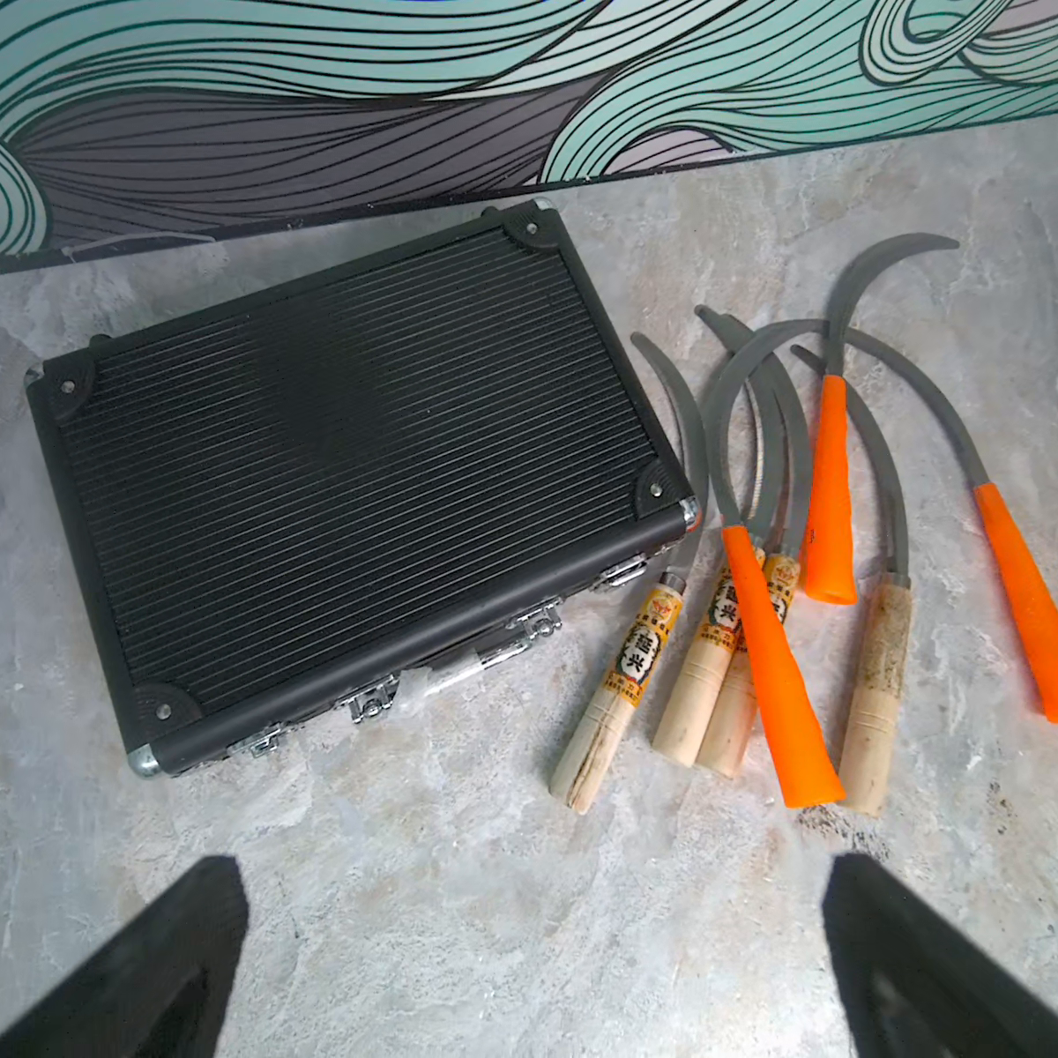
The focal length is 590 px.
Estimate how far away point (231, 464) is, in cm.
29.6
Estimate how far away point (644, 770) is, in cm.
34.0
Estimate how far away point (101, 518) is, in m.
0.28
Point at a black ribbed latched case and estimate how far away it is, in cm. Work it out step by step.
Location: (369, 457)
Opposite edges: (79, 580), (624, 355)
Size in pixels = √((624 − 79)² + (580 − 355)²) = 590 px
Real size ≈ 29.1 cm
Depth = focal length × real size / size in pixels = 590 × 29.1 / 590 = 29.1 cm
